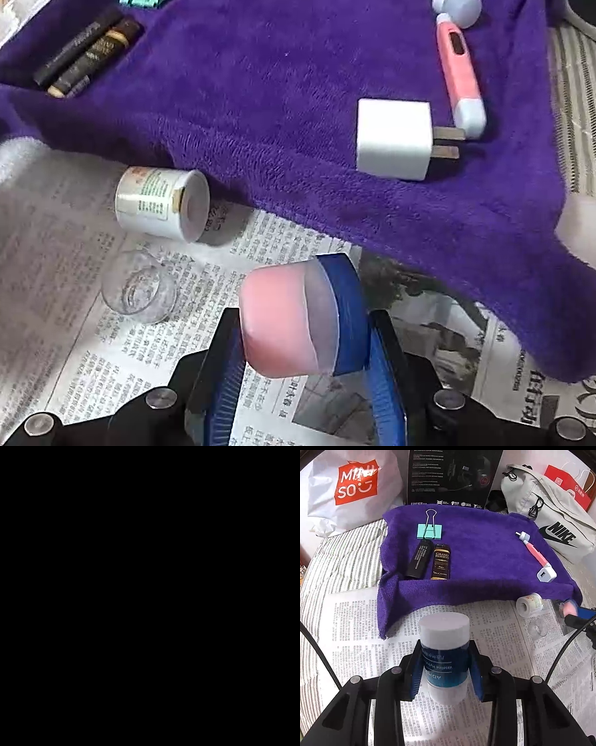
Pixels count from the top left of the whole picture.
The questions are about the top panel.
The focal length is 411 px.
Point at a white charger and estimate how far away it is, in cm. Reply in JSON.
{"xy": [393, 140], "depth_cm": 15.0}
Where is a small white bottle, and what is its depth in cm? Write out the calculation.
Location: (163, 204)
Endpoints: (160, 237), (164, 168)
Size in pixels = √((164 − 160)² + (237 − 168)²) = 69 px
Actual size ≈ 2.7 cm
Depth = focal length × actual size / size in pixels = 411 × 2.7 / 69 = 16.1 cm
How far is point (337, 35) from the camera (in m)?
0.22
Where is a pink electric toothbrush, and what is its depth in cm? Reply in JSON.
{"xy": [456, 69], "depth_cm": 18.0}
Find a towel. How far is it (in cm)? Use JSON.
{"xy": [298, 48], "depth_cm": 21.8}
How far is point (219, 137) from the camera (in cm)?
14.7
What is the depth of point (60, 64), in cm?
23.0
